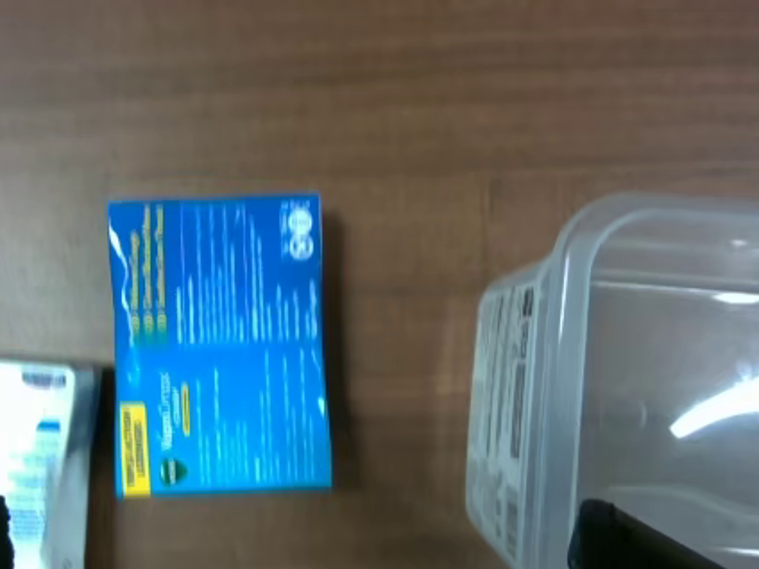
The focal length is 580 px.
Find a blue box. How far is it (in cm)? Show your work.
Position in the image: (215, 258)
Edge pixels: (213, 199), (224, 490)
Apparent span = sqrt((224 - 213)^2 + (490 - 199)^2) = 291 px
Real span ≈ 10.9 cm
Distance from the camera = focal length * real span / apparent span = 580 * 10.9 / 291 = 21.7 cm
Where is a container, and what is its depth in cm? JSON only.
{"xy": [670, 373], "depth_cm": 24.9}
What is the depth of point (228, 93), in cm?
25.0
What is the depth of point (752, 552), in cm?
24.7
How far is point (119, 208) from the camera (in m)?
0.219
